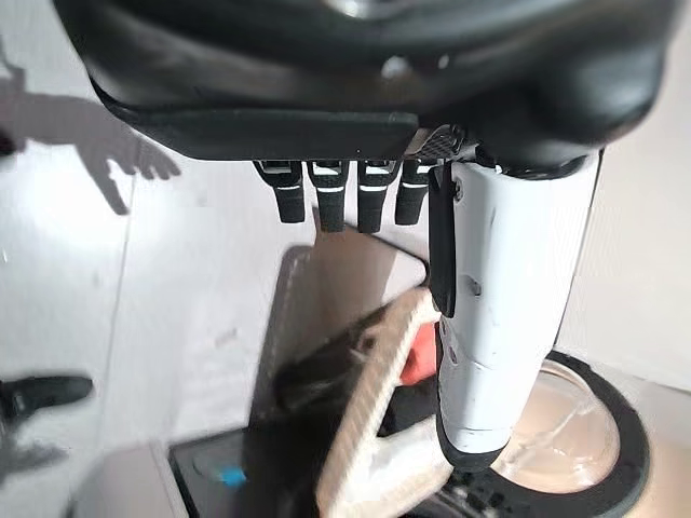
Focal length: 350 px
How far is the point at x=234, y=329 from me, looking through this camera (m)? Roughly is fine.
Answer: Around 0.62 metres
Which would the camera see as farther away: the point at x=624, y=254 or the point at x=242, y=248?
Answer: The point at x=624, y=254
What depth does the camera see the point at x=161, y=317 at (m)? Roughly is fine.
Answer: Around 0.54 metres
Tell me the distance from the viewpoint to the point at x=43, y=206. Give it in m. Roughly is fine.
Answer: Around 0.42 metres
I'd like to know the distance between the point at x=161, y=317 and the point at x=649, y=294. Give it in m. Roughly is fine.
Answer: Around 1.96 metres
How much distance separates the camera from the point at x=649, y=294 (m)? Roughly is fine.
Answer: Around 1.59 metres
